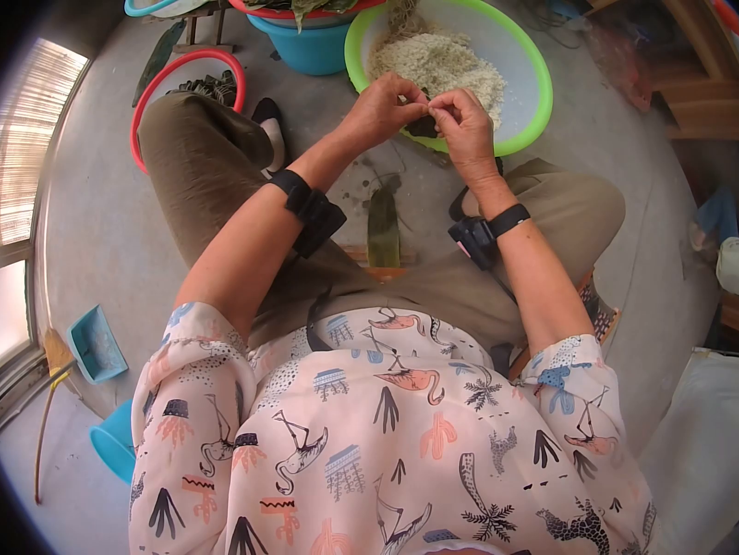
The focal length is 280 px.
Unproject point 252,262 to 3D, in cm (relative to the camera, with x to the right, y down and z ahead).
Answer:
(-10.3, -1.3, 23.3)

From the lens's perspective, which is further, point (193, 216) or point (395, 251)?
point (395, 251)

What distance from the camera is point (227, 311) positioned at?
0.23 m

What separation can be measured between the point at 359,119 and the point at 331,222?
12.3 cm

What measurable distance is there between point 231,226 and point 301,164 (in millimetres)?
90

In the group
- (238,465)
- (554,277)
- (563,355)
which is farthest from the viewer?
(554,277)

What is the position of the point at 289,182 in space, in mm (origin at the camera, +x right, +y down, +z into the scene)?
(-78, -90, 254)

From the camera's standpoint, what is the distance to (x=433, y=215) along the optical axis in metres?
0.78

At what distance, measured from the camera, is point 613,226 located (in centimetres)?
29.1

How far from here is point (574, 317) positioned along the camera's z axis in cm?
24.4

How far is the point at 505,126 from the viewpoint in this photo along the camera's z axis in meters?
0.48

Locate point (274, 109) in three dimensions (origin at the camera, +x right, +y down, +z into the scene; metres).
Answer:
(-0.273, -0.458, 0.654)

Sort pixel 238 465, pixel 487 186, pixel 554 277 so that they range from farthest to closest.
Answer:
1. pixel 487 186
2. pixel 554 277
3. pixel 238 465

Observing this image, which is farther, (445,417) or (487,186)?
(487,186)

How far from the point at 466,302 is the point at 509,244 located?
10.3cm

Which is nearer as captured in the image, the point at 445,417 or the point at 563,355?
the point at 445,417

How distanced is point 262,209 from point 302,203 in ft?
0.13

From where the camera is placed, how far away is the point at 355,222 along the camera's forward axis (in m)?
0.77

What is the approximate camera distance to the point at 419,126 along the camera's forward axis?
1.086ft

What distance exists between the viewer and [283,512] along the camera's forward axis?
113 mm

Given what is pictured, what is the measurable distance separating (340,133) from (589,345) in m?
0.35

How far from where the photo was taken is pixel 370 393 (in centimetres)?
18.2

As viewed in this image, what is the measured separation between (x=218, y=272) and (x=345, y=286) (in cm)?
19.3
